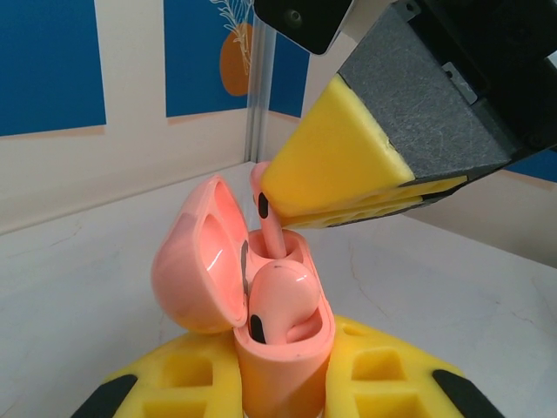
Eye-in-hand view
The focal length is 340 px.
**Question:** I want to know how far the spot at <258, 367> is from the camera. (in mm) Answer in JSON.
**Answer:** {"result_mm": 65}

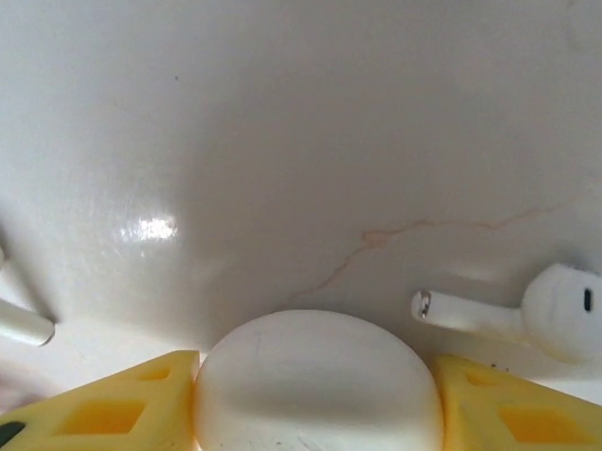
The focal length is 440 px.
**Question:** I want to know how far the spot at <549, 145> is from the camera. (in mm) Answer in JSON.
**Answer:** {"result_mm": 66}

